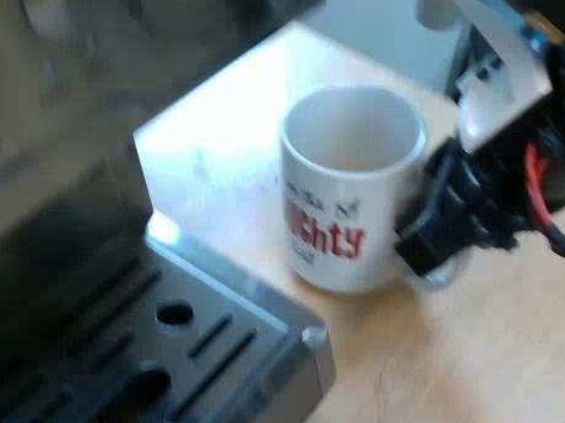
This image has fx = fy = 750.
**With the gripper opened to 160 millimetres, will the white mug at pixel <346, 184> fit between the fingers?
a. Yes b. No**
a

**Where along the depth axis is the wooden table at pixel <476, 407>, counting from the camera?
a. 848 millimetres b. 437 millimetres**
b

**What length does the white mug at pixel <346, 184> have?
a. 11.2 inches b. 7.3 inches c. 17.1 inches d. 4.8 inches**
d

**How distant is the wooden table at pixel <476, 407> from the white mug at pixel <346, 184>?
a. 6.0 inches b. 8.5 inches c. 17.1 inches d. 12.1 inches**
a

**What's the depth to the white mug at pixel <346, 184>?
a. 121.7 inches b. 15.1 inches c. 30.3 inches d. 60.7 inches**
b

